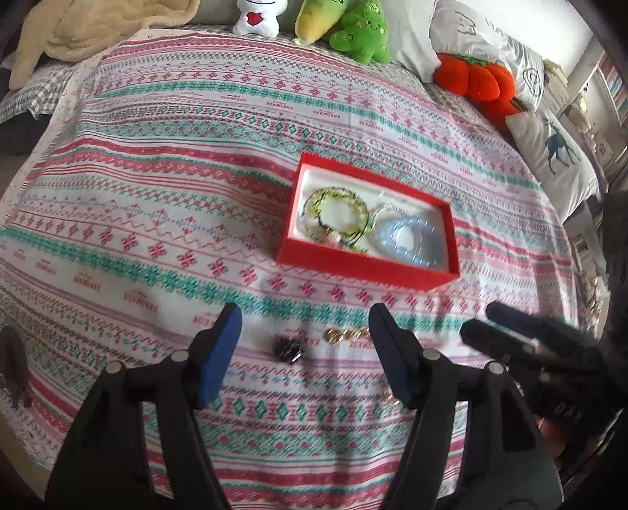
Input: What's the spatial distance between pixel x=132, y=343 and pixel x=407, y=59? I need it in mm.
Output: Around 864 millimeters, point to point.
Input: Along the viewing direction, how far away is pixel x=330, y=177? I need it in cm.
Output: About 22.7 centimeters.
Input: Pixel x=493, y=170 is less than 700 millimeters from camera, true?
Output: yes
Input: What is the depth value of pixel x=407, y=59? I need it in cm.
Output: About 51.2 centimeters.
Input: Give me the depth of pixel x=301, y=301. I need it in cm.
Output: Pixel x=301, y=301 sits about 20.9 centimeters away.
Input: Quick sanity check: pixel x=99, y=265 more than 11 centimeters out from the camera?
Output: yes
